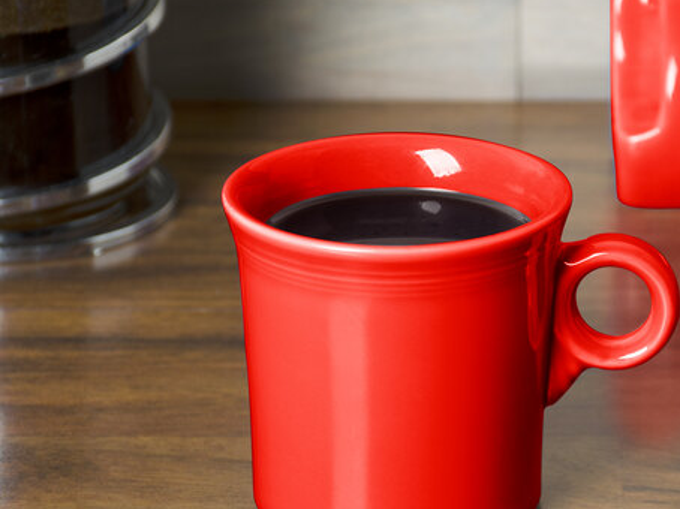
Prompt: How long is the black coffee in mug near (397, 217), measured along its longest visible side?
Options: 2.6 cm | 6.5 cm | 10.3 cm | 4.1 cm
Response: 6.5 cm

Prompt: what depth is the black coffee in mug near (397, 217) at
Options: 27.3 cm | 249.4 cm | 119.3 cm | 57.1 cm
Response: 57.1 cm

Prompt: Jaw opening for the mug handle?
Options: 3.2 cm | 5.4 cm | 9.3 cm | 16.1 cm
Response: 3.2 cm

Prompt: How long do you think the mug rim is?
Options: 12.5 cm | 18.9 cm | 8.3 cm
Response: 8.3 cm

